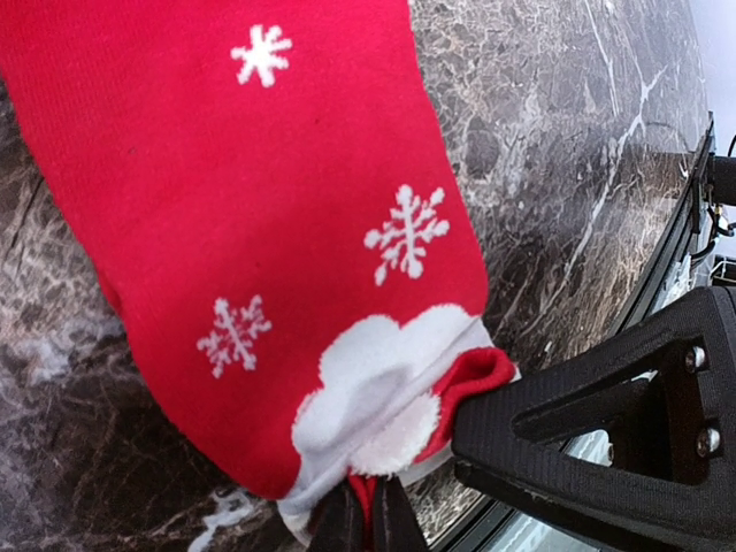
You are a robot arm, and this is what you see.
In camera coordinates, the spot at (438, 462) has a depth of 103 mm.
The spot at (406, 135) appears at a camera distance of 80 mm.
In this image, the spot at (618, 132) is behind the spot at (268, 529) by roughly 77 mm.
